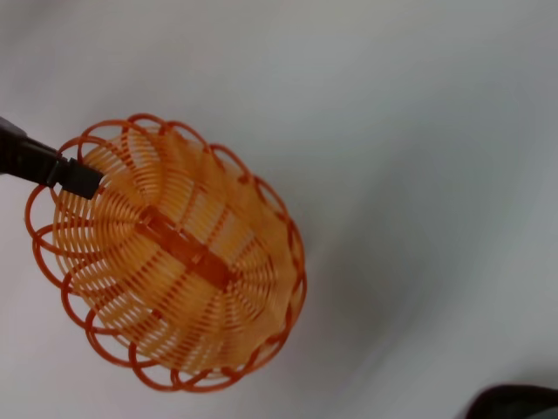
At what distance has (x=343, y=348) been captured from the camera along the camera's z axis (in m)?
0.320

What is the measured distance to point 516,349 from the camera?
30.6cm

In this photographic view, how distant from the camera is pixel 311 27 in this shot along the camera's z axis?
35.5cm

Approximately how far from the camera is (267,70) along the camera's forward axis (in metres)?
0.352

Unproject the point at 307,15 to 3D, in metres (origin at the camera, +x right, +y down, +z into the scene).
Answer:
(0.028, -0.125, 0.360)

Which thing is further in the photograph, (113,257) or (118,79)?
(118,79)

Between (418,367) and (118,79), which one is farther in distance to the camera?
(118,79)

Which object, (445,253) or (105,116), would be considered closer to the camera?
(445,253)

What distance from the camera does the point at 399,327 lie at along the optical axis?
31.7cm

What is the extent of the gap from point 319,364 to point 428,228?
0.103 metres

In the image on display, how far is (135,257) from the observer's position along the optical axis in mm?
290

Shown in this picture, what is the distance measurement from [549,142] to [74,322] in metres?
0.313

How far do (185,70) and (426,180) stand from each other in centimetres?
17.4

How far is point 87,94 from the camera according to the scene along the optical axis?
406 mm

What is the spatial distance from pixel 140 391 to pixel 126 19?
0.268 metres

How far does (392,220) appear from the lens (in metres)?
0.326

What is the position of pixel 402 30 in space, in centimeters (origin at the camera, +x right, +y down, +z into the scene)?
(8.7, -10.9, 34.3)

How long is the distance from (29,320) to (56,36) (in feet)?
0.710

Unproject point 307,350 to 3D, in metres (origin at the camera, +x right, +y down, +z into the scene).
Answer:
(0.026, 0.087, 0.323)

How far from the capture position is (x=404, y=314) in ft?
1.043

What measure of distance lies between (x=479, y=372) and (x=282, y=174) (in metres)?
0.162
